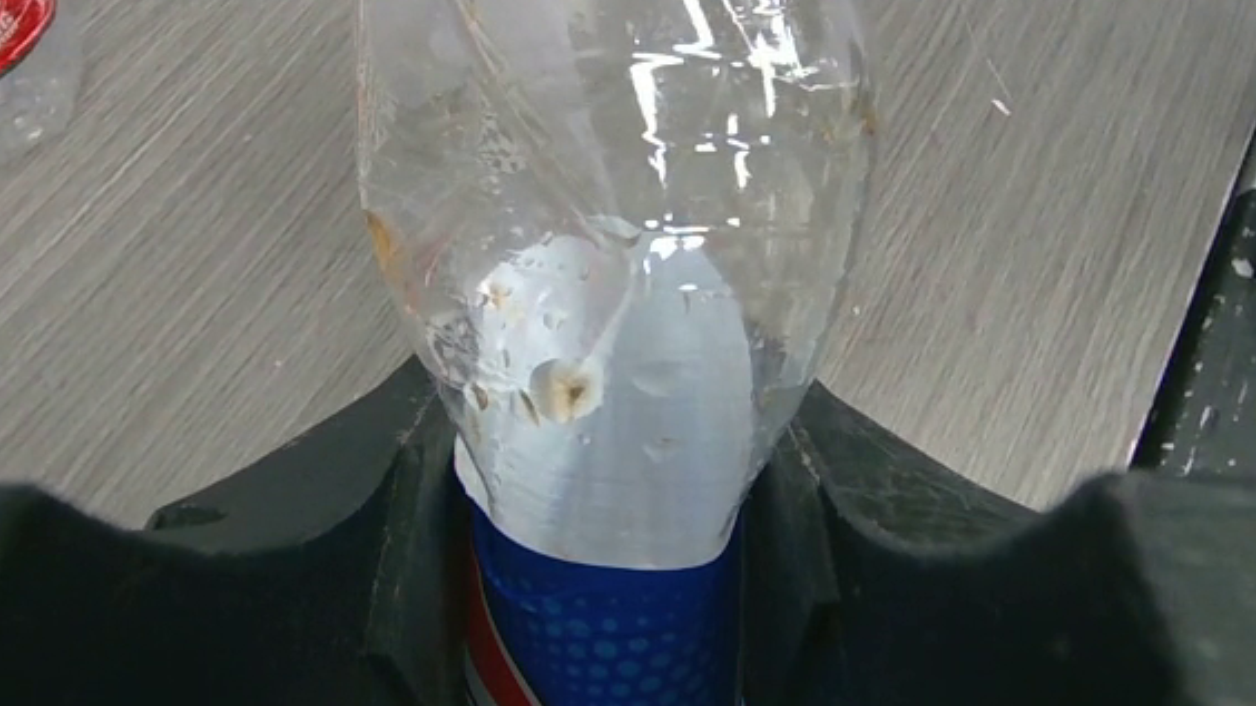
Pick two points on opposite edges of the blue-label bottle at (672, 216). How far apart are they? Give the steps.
Physical size ≈ 4.7 cm
Edge pixels: (368, 216), (860, 216)
Apparent size = 860 − 368 = 492 px
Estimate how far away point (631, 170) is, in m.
0.08
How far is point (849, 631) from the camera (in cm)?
6.2
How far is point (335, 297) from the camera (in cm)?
30.3
